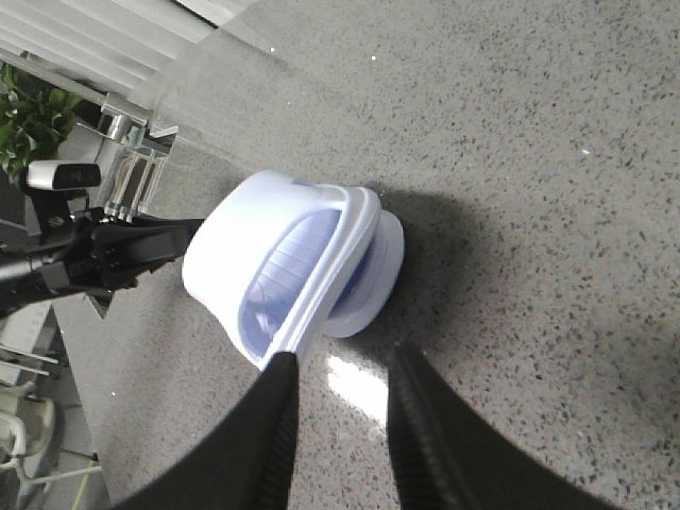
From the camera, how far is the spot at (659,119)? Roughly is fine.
Roughly 20cm
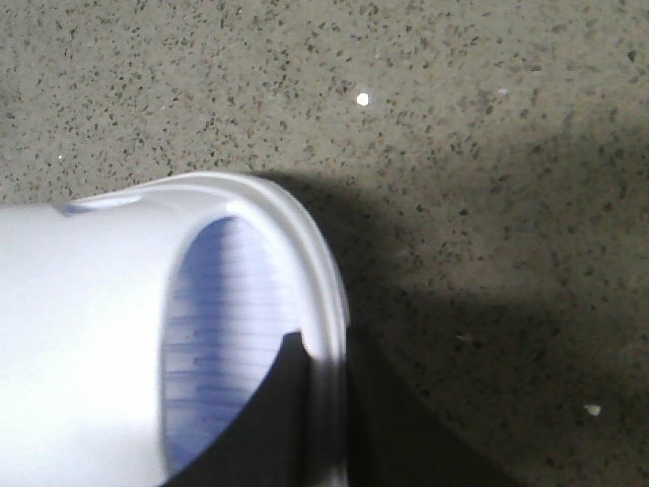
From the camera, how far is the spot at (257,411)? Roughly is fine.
Roughly 8cm
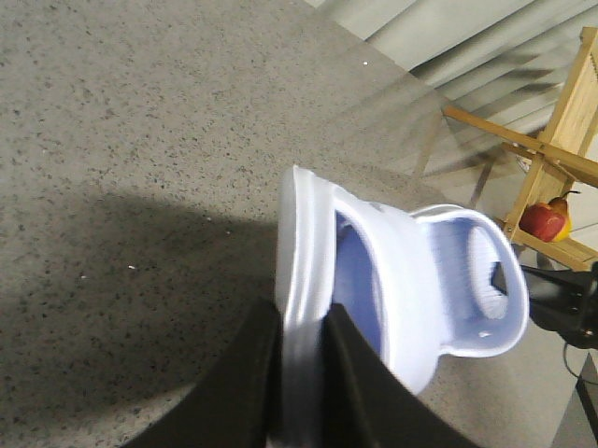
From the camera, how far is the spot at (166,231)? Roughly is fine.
Roughly 27cm
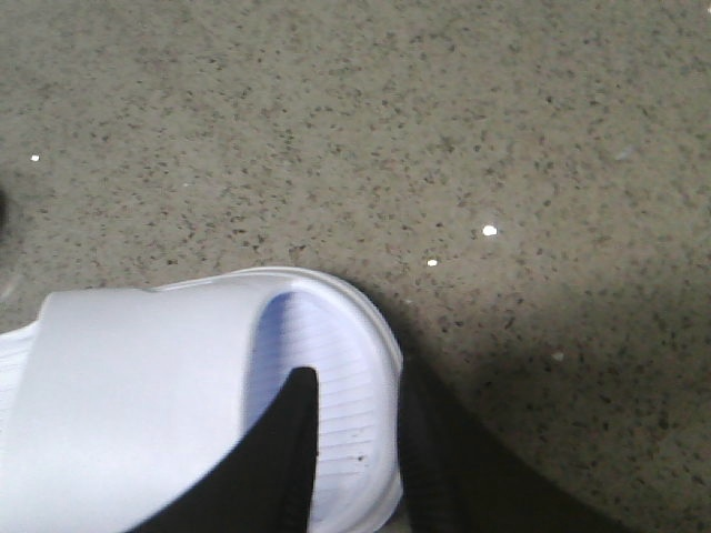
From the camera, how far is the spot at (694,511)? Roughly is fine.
Roughly 15cm
